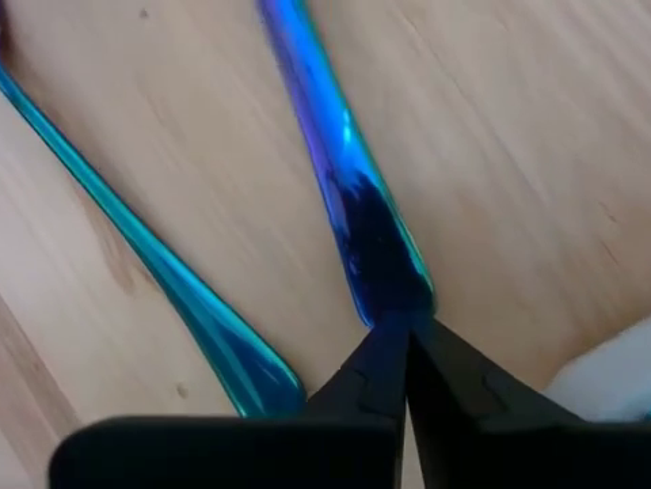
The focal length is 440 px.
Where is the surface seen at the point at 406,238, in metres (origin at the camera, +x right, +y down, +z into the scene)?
(0.020, -0.001, 0.106)

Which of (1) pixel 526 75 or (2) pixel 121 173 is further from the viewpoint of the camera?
(2) pixel 121 173

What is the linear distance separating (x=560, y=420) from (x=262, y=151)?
90 mm

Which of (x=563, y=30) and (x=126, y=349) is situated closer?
(x=563, y=30)

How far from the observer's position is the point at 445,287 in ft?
0.350

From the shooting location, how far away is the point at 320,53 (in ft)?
0.356

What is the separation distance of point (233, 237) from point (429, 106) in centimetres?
6.0

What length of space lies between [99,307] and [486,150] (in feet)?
0.363

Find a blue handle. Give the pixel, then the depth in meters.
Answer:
[343,190], 0.107 meters

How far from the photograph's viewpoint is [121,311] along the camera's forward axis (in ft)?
0.407

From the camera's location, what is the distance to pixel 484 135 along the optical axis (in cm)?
10.4

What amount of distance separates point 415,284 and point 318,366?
0.033 m

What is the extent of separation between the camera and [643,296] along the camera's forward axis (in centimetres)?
9.7

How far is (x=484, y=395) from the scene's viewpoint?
61 millimetres

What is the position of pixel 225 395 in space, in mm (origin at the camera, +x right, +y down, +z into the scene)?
(-26, 40, 119)

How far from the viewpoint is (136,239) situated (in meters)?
0.120

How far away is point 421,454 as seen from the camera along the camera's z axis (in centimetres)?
8.6
